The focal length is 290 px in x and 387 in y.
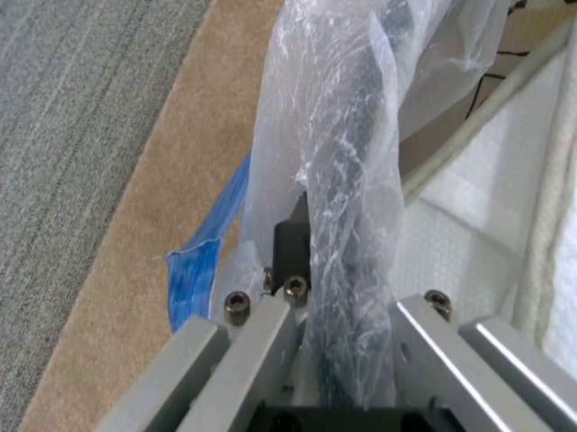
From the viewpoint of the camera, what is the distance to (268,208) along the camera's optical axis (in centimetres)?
15.4

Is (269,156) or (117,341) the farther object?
(117,341)

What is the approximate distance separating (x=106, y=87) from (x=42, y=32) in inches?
6.60

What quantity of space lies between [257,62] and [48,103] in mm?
352

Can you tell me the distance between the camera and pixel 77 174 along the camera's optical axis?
0.450m

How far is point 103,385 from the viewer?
0.388 metres

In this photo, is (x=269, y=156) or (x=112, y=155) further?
(x=112, y=155)

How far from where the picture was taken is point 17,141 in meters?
0.474

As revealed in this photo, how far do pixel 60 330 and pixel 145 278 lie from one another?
130mm

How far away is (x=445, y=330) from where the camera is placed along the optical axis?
0.258 ft

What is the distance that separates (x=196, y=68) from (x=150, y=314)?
29.3 cm

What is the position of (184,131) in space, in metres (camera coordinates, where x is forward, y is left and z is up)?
(0.452, 0.159, 0.101)

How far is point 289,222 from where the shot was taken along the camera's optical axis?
12.9 cm

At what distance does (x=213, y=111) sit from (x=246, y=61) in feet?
0.271

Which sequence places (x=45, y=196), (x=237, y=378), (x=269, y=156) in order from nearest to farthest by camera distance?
(x=237, y=378), (x=269, y=156), (x=45, y=196)

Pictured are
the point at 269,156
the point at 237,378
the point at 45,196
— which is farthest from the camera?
the point at 45,196

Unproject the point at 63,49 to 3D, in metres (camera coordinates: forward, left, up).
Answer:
(0.505, 0.389, 0.221)

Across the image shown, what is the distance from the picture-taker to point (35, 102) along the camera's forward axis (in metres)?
0.486

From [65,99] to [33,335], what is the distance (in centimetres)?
28.0

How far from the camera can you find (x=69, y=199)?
0.443 m

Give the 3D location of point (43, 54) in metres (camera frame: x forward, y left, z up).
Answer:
(0.507, 0.425, 0.214)

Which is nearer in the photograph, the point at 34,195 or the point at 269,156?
the point at 269,156

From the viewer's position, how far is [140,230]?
426 millimetres
